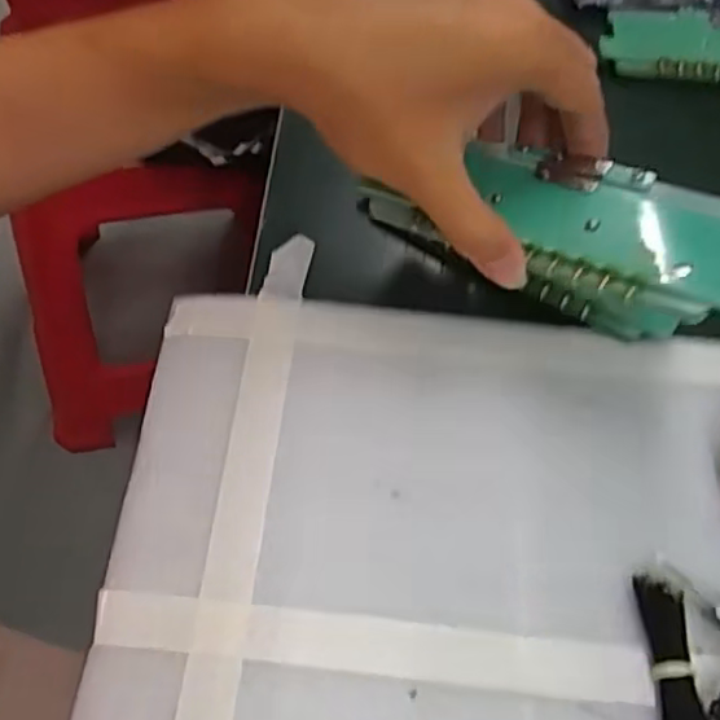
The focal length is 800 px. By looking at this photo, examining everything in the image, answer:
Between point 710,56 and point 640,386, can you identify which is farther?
point 710,56

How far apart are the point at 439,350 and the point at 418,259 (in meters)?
0.075

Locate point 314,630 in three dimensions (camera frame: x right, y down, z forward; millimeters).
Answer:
(-17, 95, 277)

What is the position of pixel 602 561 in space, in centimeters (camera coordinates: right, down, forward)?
(9.0, 7.5, 30.2)

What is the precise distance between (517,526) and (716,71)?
0.308 metres

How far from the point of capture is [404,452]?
1.054ft

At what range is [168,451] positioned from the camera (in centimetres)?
31.5

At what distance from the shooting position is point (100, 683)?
0.266 metres

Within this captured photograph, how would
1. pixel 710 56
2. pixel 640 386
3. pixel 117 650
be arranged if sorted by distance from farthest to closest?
pixel 710 56, pixel 640 386, pixel 117 650

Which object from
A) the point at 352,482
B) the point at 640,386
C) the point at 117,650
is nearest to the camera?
the point at 117,650

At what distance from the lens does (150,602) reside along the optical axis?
27.9 centimetres

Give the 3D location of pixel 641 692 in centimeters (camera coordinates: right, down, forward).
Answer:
(9.4, 11.3, 27.4)

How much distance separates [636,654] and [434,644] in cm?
6.9

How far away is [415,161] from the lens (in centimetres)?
28.4

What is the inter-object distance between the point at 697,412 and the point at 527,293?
88 millimetres

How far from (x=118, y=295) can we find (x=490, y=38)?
1.166 metres

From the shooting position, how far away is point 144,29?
277 mm

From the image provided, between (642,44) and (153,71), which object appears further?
(642,44)

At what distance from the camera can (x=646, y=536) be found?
0.310 metres

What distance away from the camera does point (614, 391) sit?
0.343 meters

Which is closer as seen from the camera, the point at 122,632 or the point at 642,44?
the point at 122,632

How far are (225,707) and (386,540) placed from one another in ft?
0.270

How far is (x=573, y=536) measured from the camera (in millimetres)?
307
